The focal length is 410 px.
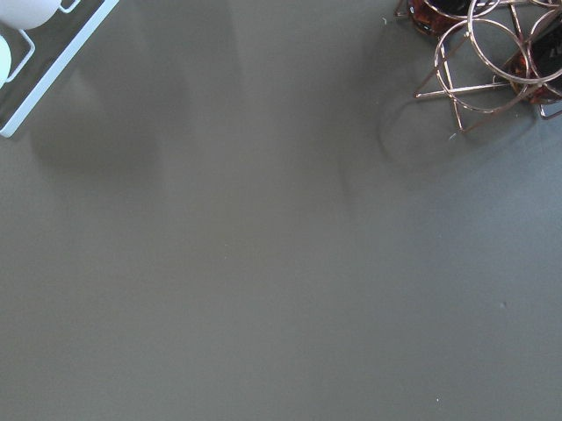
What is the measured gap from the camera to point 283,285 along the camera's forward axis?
0.384m

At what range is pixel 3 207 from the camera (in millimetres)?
387

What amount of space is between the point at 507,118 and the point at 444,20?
0.121 metres

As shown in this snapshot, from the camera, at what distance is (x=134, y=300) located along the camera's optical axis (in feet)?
1.232

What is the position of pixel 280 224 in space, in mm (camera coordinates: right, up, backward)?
(-1, -12, -395)

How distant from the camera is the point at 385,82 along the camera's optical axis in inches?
16.89

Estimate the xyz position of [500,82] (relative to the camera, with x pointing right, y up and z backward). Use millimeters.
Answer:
(231, 139, -431)

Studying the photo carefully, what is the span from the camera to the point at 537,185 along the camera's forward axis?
1.358 ft

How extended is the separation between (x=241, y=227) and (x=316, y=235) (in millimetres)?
72

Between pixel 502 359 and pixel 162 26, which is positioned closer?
pixel 502 359

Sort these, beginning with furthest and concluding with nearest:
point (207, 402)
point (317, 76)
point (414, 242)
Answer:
point (317, 76)
point (414, 242)
point (207, 402)

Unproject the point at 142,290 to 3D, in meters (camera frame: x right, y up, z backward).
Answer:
(-0.128, -0.072, -0.378)

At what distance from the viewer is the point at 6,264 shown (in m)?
0.377

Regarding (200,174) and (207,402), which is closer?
(207,402)

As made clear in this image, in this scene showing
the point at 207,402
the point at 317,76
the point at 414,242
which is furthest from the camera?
the point at 317,76

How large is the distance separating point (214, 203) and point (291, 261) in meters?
0.093

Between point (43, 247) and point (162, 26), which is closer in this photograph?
point (43, 247)

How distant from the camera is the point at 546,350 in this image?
0.382 metres

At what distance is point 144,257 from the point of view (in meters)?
0.384

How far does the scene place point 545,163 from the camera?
16.49 inches

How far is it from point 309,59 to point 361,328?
0.278 m

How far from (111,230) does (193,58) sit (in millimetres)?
195

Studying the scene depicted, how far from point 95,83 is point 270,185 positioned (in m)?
0.207
